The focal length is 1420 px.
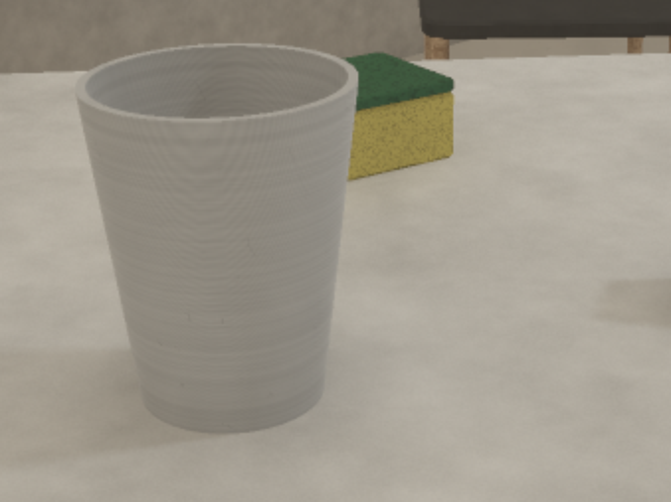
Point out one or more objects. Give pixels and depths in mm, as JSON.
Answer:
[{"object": "cup", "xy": [224, 222], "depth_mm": 392}]

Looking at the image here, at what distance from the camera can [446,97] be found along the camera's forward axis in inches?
25.27

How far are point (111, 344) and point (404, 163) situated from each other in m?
0.203

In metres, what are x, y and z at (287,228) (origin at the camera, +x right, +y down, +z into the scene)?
(-0.013, -0.006, 0.400)

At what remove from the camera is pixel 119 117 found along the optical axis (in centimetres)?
38.5

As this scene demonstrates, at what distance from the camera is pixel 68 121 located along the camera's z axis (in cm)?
72.1

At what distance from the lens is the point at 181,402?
0.426m

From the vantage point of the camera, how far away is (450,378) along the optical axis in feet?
1.502

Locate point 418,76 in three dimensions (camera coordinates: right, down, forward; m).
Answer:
(0.038, -0.080, 0.647)

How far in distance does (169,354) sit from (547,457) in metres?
0.114

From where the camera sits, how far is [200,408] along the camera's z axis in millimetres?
424

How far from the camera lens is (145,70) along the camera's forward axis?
443 mm

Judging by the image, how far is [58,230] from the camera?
58.3cm

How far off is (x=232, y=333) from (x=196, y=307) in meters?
0.013

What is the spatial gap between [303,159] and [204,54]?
3.00 inches
